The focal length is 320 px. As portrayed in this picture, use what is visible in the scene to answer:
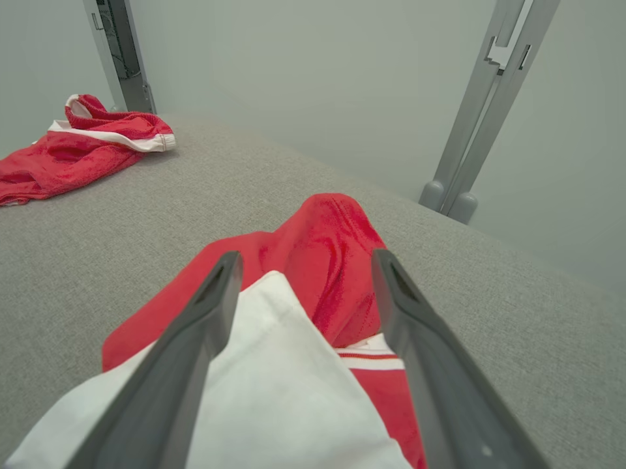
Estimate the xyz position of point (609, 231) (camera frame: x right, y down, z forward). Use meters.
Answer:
(0.482, -0.005, 0.538)

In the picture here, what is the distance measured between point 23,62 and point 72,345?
742 mm

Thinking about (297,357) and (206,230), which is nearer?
(297,357)

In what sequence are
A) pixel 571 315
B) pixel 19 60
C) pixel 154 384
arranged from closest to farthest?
pixel 154 384 < pixel 571 315 < pixel 19 60

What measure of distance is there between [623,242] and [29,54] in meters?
1.170

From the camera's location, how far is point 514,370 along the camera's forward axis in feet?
0.735

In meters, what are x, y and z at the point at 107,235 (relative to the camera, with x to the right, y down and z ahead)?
(-0.191, 0.001, 0.284)

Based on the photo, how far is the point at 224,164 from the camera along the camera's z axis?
397 millimetres

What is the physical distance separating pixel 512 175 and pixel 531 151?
0.050 m

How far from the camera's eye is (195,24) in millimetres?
795

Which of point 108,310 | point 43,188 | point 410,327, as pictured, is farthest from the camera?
point 43,188

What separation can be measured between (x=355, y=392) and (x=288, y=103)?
0.744 m

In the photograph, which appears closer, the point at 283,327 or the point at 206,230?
the point at 283,327

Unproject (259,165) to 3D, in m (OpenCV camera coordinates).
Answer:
(-0.068, -0.087, 0.404)

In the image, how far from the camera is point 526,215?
1.970 feet

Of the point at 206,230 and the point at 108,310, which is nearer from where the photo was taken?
the point at 108,310

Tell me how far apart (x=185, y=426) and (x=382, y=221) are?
29.7cm

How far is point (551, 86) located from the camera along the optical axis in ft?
1.593

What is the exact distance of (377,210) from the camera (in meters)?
0.356

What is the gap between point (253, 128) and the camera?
871mm

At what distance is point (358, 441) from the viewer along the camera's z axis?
0.125 m

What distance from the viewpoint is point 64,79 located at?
0.687 metres

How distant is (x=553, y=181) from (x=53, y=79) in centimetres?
102.2
